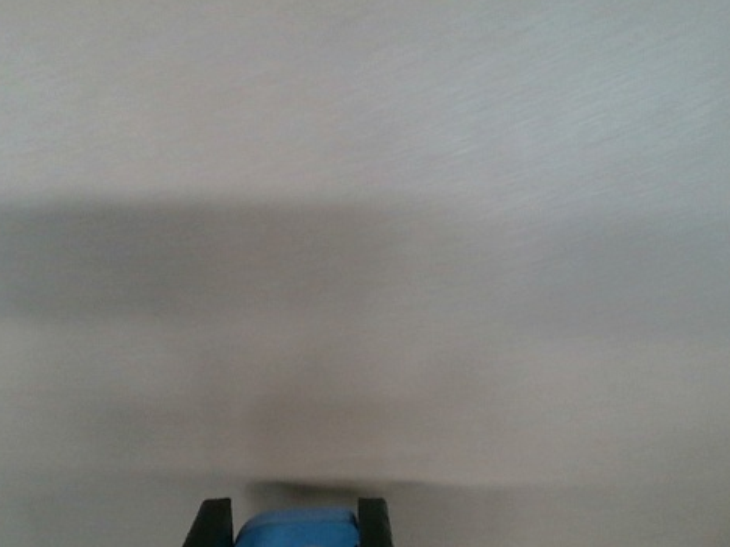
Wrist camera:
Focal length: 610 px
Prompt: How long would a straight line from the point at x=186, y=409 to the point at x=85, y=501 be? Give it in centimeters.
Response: 4.2 centimeters

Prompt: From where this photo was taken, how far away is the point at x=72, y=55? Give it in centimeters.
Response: 14.8 centimeters

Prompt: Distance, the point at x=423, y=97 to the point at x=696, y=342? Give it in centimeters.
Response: 9.5 centimeters

